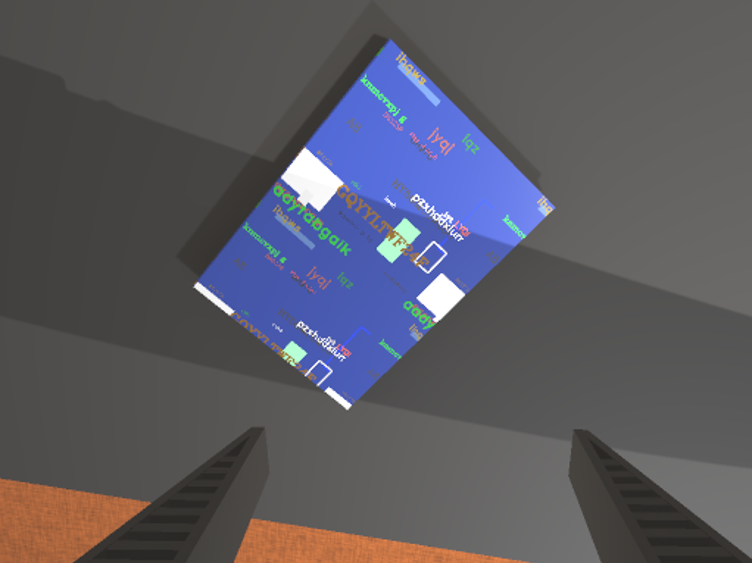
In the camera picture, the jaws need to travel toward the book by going up.
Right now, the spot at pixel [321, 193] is 22.0 cm from the gripper tips.
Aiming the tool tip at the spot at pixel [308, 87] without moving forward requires 6.2 cm left and 9.5 cm up.
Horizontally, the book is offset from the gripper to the left.
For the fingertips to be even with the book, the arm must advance 20.9 cm.
